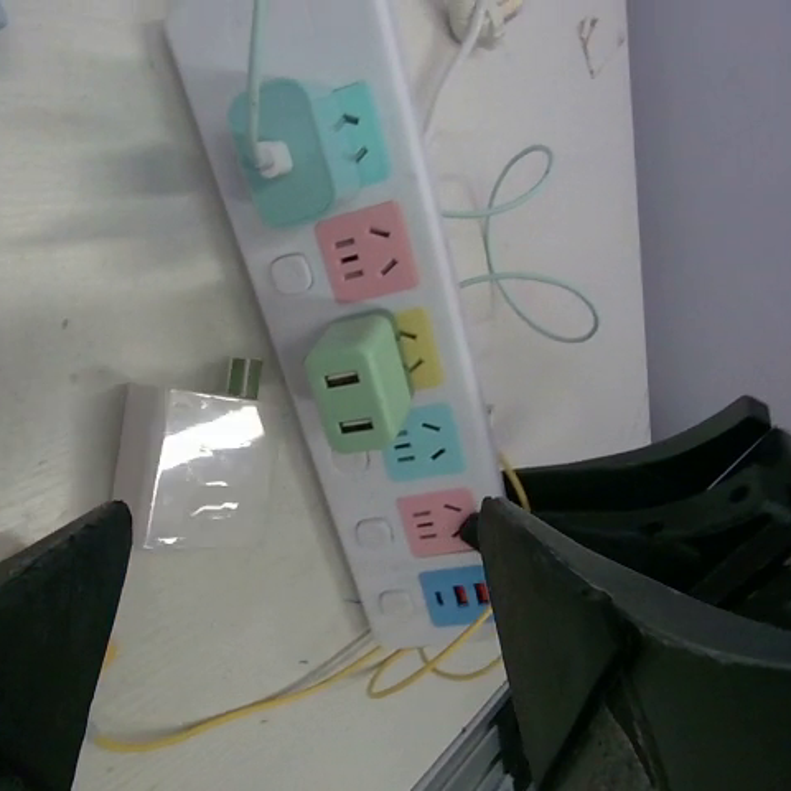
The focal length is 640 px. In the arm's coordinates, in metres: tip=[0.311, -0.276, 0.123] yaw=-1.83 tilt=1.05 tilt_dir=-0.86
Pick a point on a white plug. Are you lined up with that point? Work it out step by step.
White plug: pixel (498, 28)
Spot straight below the gripper: (90, 458)
Gap right in the picture ≈ 0.250 m
Gap up in the picture ≈ 0.242 m
Picture right, in the arm's axes = (cos(yaw), sin(yaw)) = (cos(-1.83), sin(-1.83)) = (-0.256, -0.967)
Picture up, in the arm's axes = (-sin(yaw), cos(yaw)) = (0.967, -0.256)
Move = gap right · picture right + gap up · picture up = 0.250 · (-0.256, -0.967) + 0.242 · (0.967, -0.256) = (0.170, -0.304) m
Goal = tip + move = (0.311, -0.276) + (0.170, -0.304) = (0.481, -0.580) m
Length of the move = √(0.170² + (-0.304)²) = 0.348 m
Lined up (within 0.02 m)? 0.348 ≥ 0.02, so no
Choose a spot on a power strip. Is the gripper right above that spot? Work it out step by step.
Power strip: pixel (373, 254)
Spot straight below the gripper: (90, 458)
Gap right in the picture ≈ 0.084 m
Gap up in the picture ≈ 0.076 m
Picture right, in the arm's axes = (cos(yaw), sin(yaw)) = (cos(-1.83), sin(-1.83)) = (-0.256, -0.967)
Picture up, in the arm's axes = (-sin(yaw), cos(yaw)) = (0.967, -0.256)
Move = gap right · picture right + gap up · picture up = 0.084 · (-0.256, -0.967) + 0.076 · (0.967, -0.256) = (0.052, -0.101) m
Goal = tip + move = (0.311, -0.276) + (0.052, -0.101) = (0.363, -0.377) m
Length of the move = √(0.052² + (-0.101)²) = 0.114 m
Lined up (within 0.02 m)? 0.114 ≥ 0.02, so no
